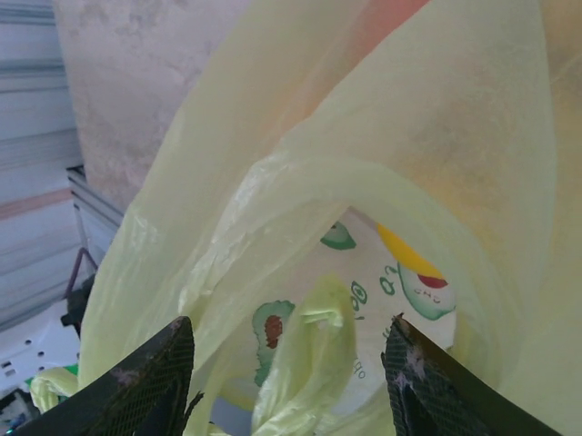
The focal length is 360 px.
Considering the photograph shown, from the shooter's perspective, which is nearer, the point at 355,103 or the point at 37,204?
the point at 355,103

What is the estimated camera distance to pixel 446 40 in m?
0.19

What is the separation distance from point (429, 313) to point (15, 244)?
720mm

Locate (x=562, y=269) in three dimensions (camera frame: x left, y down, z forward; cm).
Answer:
(-15.9, 3.1, 20.6)

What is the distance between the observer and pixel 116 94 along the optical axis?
46.4 centimetres

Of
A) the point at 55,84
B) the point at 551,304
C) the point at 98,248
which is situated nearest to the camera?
the point at 551,304

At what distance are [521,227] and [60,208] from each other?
744 millimetres

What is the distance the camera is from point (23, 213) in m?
0.63

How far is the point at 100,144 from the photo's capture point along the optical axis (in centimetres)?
54.0

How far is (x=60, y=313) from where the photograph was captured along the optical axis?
393 millimetres

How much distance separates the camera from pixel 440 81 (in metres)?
0.20

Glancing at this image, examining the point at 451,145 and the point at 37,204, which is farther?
the point at 37,204

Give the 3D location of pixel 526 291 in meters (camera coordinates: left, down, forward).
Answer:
(-0.140, 0.044, 0.209)

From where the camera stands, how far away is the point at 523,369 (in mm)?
208

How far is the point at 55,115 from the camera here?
61.0cm

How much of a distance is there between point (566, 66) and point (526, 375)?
17.3 centimetres

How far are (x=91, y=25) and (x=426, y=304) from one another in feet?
1.62
